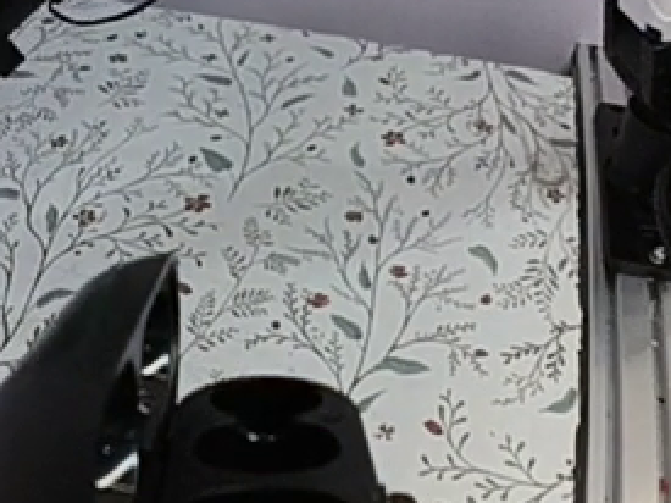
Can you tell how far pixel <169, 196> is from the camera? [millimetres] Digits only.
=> 552
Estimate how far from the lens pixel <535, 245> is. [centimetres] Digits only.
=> 54.4
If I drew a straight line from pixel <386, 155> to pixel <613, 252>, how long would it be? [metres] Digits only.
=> 0.180
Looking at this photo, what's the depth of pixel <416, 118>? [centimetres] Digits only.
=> 64.7
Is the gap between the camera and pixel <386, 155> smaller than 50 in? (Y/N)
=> Y
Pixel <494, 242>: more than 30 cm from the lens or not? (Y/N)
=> Y
